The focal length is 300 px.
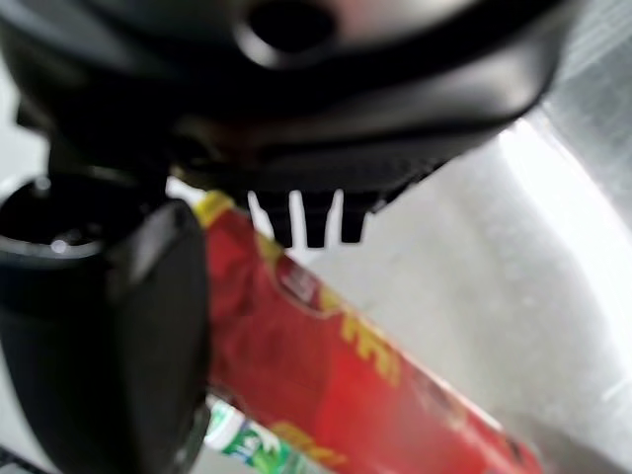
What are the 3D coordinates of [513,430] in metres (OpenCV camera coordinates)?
(0.126, 0.116, 0.188)

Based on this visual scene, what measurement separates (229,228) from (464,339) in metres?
0.246

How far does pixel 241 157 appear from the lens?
0.196 ft

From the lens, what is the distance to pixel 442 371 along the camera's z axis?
0.260 meters

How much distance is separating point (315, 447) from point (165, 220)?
0.310ft

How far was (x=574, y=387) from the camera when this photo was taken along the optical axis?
17.5 cm

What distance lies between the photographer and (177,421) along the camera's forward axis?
0.072 metres

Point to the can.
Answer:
(346, 365)

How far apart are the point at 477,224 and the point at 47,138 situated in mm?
386

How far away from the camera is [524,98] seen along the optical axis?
0.171 ft

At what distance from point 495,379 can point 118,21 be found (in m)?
0.268

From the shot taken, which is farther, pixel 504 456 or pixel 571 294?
pixel 571 294

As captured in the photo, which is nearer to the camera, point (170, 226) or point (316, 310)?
point (170, 226)

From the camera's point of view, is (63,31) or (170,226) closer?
(63,31)

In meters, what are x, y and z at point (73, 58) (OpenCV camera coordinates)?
(-0.035, -0.027, 0.042)

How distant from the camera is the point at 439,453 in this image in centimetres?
11.5

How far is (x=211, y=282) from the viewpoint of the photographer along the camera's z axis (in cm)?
8.6

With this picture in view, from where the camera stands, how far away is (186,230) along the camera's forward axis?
0.066m
